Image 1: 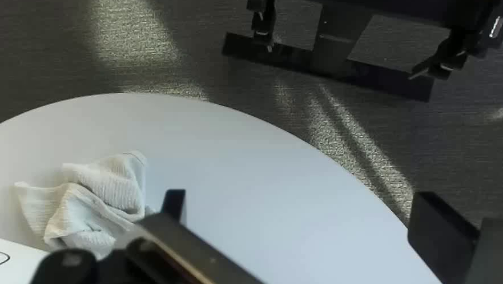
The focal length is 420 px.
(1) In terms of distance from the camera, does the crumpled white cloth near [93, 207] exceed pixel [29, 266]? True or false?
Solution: True.
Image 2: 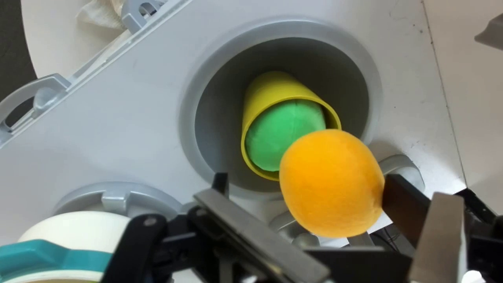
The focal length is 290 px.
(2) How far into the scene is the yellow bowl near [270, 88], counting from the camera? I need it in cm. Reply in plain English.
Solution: Along the camera's viewing axis, the yellow bowl near [270, 88] is 20.3 cm out.
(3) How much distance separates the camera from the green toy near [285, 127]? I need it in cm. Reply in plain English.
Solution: The green toy near [285, 127] has a depth from the camera of 19.7 cm.
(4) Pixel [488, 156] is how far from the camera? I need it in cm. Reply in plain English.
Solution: The distance between the lens and pixel [488, 156] is 27.5 cm.
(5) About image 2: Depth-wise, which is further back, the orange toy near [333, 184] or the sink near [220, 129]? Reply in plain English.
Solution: Of the orange toy near [333, 184] and the sink near [220, 129], the one farther from the camera is the sink.
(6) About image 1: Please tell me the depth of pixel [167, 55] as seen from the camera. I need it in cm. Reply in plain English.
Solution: Pixel [167, 55] is at a depth of 130.3 cm.
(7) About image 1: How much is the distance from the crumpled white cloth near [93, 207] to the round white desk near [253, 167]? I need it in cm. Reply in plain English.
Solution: Taking depth into account, the crumpled white cloth near [93, 207] and the round white desk near [253, 167] are 23.1 cm apart.
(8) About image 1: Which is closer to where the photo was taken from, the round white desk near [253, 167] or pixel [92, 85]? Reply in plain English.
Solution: Comparing how far the round white desk near [253, 167] and pixel [92, 85] are from the camera, the nearer is the round white desk near [253, 167].
